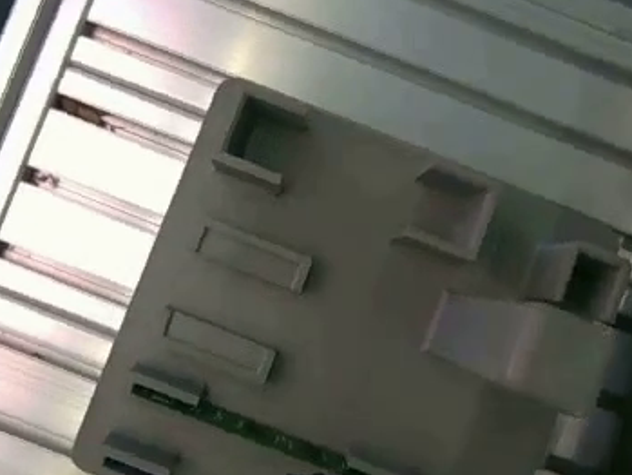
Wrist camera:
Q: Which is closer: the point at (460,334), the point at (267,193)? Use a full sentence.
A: The point at (460,334) and the point at (267,193) differ in depth, and the closer of them is the point at (460,334).
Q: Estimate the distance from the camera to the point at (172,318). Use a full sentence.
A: As far as I can tell, the point at (172,318) is 33.9 cm from the camera.
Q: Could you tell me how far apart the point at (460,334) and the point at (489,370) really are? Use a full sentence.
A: Between the point at (460,334) and the point at (489,370), the distance is 6.1 cm.
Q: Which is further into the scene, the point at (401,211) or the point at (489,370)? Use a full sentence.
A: Looking at the point at (401,211) and the point at (489,370), the one further back is the point at (401,211).
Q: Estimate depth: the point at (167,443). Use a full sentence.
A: Seen from the camera, the point at (167,443) lies at a depth of 34.6 cm.
